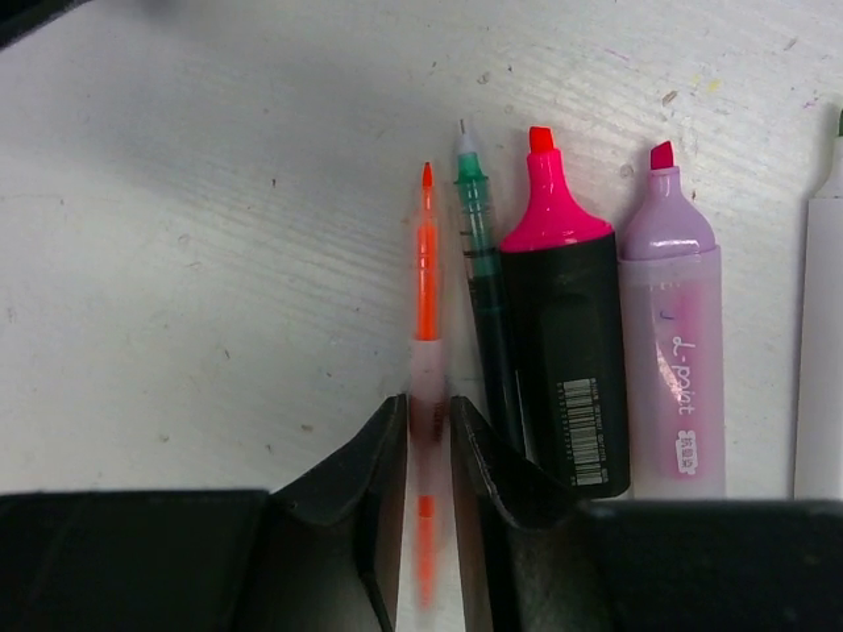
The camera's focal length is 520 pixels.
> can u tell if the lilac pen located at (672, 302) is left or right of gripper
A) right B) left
A
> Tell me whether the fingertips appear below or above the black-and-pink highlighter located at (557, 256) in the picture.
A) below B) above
A
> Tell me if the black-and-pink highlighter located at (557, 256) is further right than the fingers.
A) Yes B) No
A
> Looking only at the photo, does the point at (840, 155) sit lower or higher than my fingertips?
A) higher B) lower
A
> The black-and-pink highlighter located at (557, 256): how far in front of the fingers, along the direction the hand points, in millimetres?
7 mm
